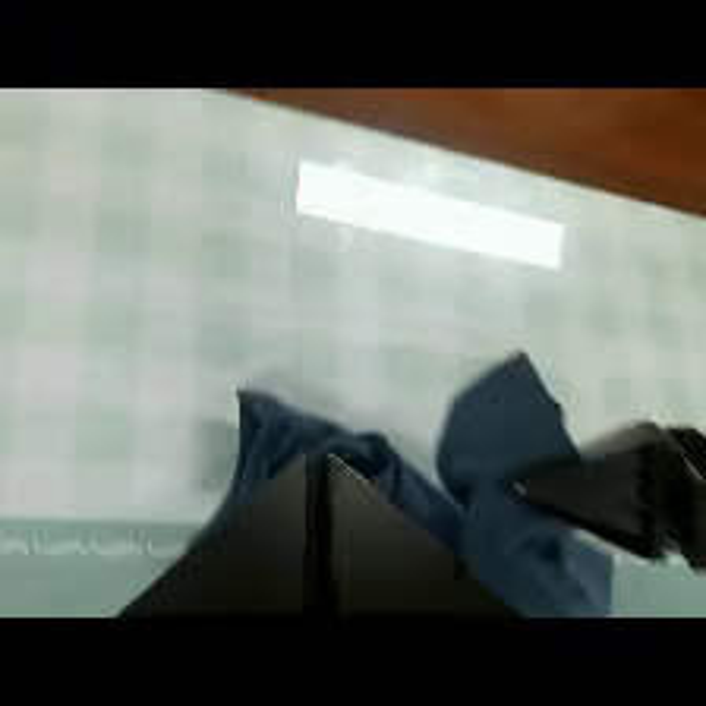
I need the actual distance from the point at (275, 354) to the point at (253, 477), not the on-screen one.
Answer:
Around 0.101 m
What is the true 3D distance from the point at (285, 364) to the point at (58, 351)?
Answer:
Around 0.163 m
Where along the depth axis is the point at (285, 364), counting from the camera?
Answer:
Around 0.575 m
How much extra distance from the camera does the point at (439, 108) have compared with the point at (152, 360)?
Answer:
Around 0.206 m
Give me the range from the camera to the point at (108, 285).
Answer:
Around 0.537 m
